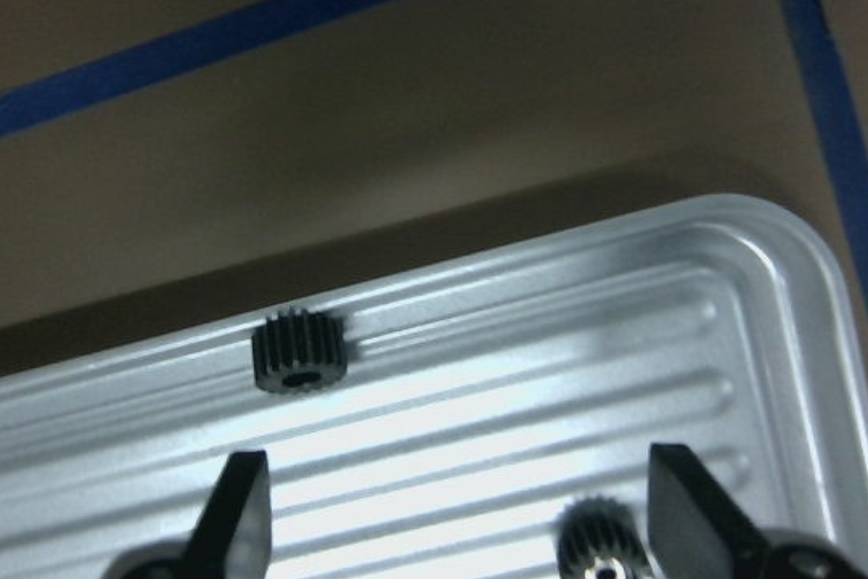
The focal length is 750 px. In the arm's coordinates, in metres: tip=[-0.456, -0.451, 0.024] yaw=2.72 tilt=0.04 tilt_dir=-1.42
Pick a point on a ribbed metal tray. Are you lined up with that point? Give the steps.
Ribbed metal tray: at (516, 377)
Where the gripper would land: (451, 439)
Error right in the image ≈ 0.016 m
Error up in the image ≈ 0.015 m
Image right, in the arm's axes = (cos(yaw), sin(yaw)) = (cos(2.72), sin(2.72)) = (-0.912, 0.409)
Image up, in the arm's axes = (-sin(yaw), cos(yaw)) = (-0.409, -0.912)
Move = error right × image right + error up × image up = 0.016 × (-0.912, 0.409) + 0.015 × (-0.409, -0.912) = (-0.021, -0.007) m
Goal = tip + move = (-0.456, -0.451) + (-0.021, -0.007) = (-0.477, -0.458) m
Length of the move = √((-0.021)² + (-0.007)²) = 0.022 m
Lined up (within 0.02 m)? 0.022 ≥ 0.02, so no
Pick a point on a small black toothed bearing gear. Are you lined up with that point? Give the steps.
Small black toothed bearing gear: at (298, 348)
Where the gripper would land: (451, 439)
Error right in the image ≈ -0.035 m
Error up in the image ≈ 0.026 m
Image right, in the arm's axes = (cos(yaw), sin(yaw)) = (cos(2.72), sin(2.72)) = (-0.912, 0.409)
Image up, in the arm's axes = (-sin(yaw), cos(yaw)) = (-0.409, -0.912)
Move = error right × image right + error up × image up = -0.035 × (-0.912, 0.409) + 0.026 × (-0.409, -0.912) = (0.021, -0.038) m
Goal = tip + move = (-0.456, -0.451) + (0.021, -0.038) = (-0.435, -0.489) m
Length of the move = √(0.021² + (-0.038)²) = 0.043 m
Lined up (within 0.02 m)? 0.043 ≥ 0.02, so no
